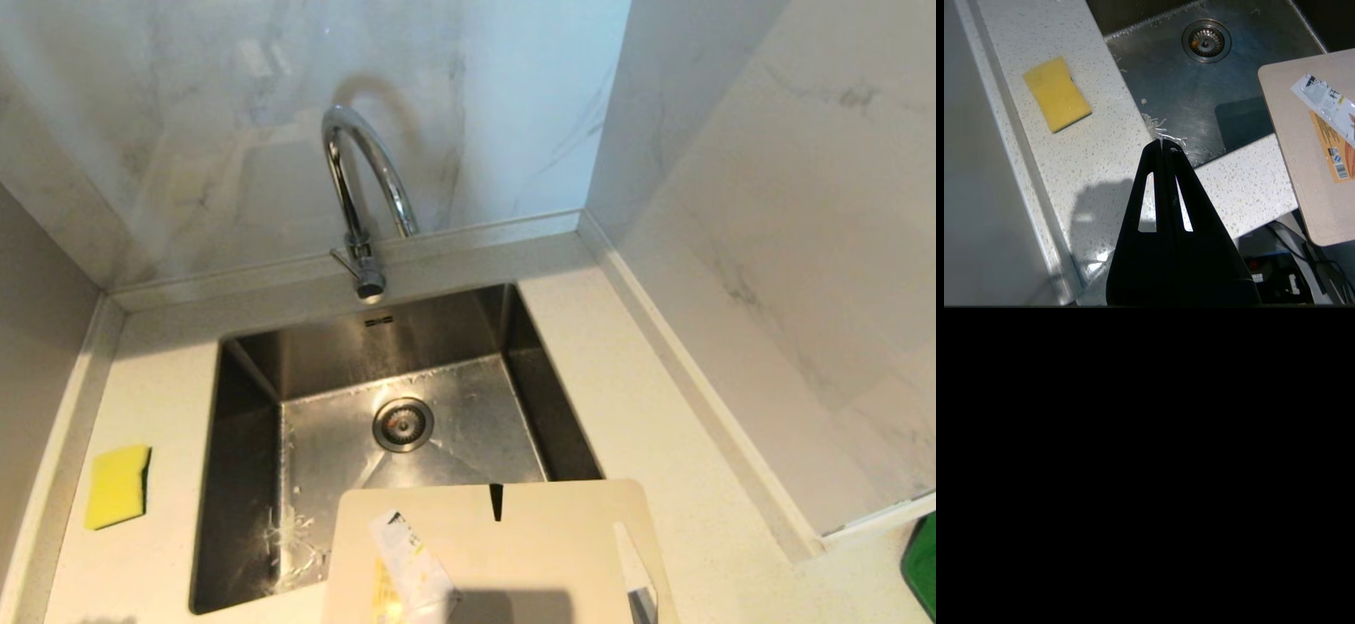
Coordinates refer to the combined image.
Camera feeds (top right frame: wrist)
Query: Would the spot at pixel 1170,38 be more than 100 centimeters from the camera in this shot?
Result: No.
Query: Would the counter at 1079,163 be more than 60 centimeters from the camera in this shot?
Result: No.
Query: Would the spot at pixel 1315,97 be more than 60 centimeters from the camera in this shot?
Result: No.
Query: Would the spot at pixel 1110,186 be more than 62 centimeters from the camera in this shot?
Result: No.
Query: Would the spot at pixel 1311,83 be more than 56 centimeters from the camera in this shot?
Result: No.
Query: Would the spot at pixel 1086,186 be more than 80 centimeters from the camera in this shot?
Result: No.
